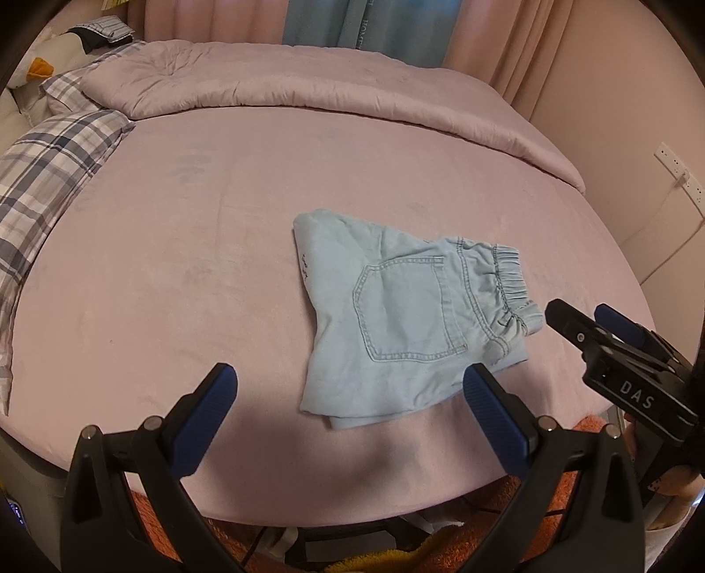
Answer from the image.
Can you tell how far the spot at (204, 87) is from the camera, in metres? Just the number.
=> 0.483
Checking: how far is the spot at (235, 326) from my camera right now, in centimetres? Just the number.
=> 23.3
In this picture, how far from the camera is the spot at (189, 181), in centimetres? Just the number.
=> 34.5
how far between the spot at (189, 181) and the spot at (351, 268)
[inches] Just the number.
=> 12.1
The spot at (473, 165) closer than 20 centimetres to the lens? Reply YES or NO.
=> NO
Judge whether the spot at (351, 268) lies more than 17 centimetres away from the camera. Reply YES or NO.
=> YES
